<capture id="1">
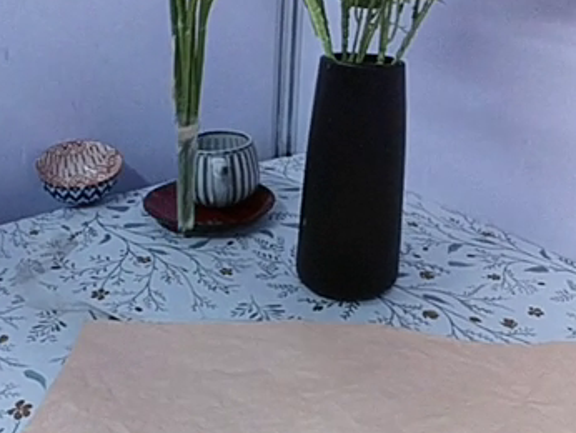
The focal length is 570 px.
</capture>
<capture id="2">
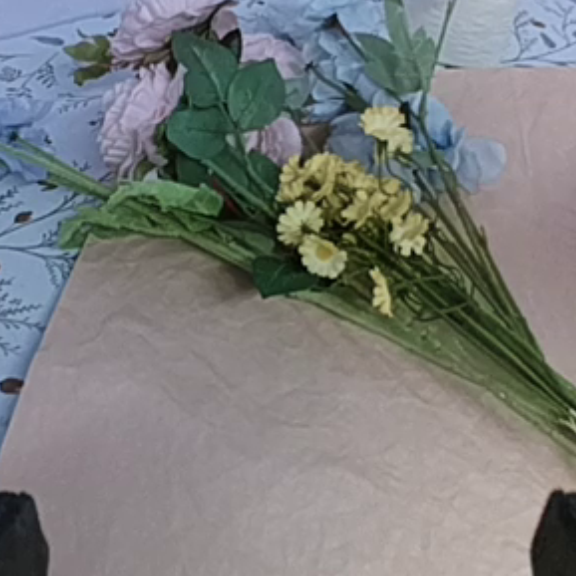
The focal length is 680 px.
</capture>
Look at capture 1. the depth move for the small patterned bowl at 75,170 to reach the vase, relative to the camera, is closer
